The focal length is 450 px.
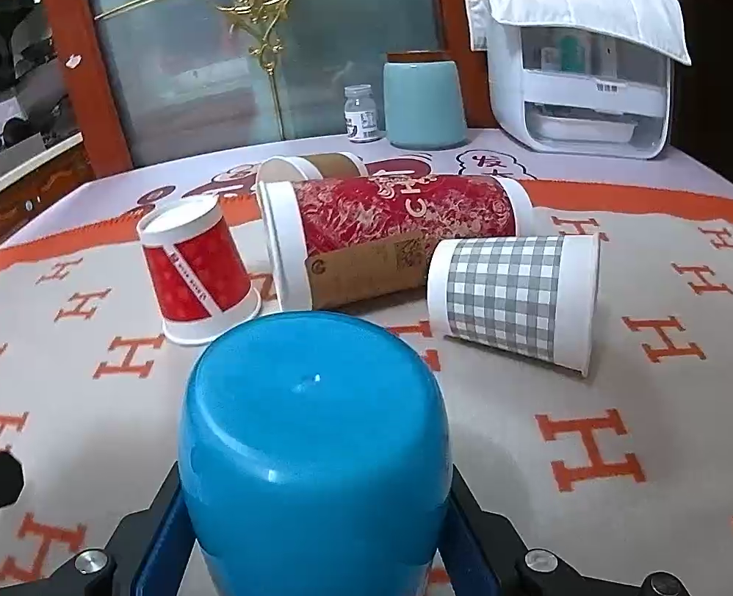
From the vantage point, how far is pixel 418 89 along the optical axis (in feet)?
1.847

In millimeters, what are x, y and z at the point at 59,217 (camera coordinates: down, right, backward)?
(-155, -502, -620)

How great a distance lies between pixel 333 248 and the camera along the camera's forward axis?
0.816 ft

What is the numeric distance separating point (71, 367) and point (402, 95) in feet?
1.704

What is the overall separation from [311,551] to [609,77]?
0.673 metres

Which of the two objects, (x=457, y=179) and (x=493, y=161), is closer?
(x=457, y=179)

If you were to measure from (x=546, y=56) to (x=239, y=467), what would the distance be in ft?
2.094

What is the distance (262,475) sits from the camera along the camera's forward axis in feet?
0.228

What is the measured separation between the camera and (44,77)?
5.816ft

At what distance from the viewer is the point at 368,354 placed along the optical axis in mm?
97

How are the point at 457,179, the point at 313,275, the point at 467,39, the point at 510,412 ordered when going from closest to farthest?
the point at 510,412 < the point at 313,275 < the point at 457,179 < the point at 467,39

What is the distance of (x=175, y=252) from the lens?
0.249 m

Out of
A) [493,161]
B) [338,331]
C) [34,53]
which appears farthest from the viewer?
[34,53]

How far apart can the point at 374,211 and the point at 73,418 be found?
0.728 feet

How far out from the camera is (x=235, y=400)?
84mm

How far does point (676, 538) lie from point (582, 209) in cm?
34.3

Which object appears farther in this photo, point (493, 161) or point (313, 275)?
point (493, 161)

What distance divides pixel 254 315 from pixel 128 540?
0.230 metres

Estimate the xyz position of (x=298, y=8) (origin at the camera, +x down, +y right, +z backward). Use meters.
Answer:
(-0.513, -0.100, -0.666)

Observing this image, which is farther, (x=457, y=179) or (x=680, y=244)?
(x=680, y=244)

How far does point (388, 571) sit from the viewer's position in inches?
3.08

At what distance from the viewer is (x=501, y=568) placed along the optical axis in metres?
0.072

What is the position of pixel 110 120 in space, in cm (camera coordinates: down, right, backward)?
(-37.0, -48.6, -73.9)
